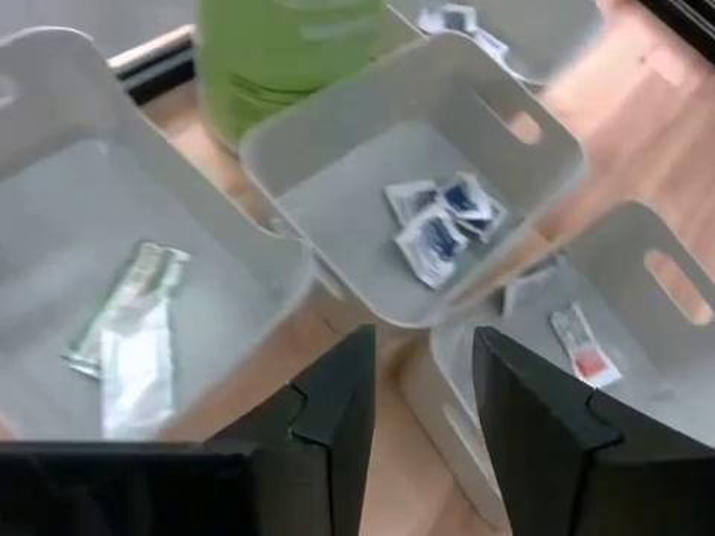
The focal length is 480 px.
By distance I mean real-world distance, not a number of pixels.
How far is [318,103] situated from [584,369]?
0.829 ft

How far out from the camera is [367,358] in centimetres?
8.9

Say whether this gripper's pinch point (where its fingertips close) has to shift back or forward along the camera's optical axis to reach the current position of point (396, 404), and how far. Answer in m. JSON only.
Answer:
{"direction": "forward", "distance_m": 0.190}

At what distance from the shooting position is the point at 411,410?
298 mm

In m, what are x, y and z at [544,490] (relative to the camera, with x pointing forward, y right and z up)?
(0.070, 0.028, -0.033)

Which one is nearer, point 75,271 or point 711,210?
point 75,271

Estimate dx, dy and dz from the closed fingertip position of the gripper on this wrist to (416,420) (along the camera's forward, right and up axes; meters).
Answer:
(0.188, 0.020, -0.075)

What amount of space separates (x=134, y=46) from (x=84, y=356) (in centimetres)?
22.8

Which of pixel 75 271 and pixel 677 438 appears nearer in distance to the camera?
pixel 677 438

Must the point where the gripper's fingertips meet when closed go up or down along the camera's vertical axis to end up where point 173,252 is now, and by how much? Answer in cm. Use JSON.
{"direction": "up", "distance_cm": 2.9}

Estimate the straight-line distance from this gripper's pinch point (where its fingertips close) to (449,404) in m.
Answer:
0.141

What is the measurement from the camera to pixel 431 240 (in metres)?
0.335

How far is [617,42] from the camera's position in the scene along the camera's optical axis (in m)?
0.507

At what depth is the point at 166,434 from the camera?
0.861 feet

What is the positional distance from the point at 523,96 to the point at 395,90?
0.088 metres

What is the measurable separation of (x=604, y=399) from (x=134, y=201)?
305 mm

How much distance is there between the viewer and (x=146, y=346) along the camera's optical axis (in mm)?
273

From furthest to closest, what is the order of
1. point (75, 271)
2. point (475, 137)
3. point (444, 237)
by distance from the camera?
point (475, 137), point (444, 237), point (75, 271)

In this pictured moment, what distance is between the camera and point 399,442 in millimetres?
289

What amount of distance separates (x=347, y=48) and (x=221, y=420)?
0.217 m

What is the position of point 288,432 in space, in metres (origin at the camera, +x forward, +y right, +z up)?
(0.062, -0.009, -0.021)

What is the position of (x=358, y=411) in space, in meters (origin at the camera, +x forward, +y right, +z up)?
(0.075, 0.000, -0.022)

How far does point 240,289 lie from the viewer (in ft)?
0.983

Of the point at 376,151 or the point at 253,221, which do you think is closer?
the point at 253,221

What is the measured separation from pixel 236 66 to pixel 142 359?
6.65 inches

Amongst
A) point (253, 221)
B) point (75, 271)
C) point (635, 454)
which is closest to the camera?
point (635, 454)

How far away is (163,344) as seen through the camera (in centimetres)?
27.6
